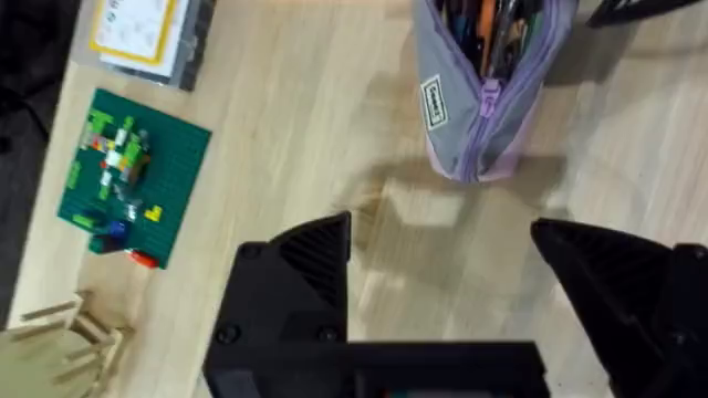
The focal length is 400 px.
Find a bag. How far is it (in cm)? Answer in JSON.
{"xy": [478, 112], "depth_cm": 28.0}
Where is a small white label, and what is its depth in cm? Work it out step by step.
Pixel: (431, 88)
Endpoints: (431, 79), (438, 126)
Span in the image = √((438 − 431)² + (126 − 79)²) = 48 px
Actual span ≈ 3.8 cm
Distance from the camera = focal length × actual span ÷ span in the image = 400 × 3.8 ÷ 48 = 31.7 cm
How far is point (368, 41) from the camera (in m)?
0.387
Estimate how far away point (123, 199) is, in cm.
44.4
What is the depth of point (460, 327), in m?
0.365
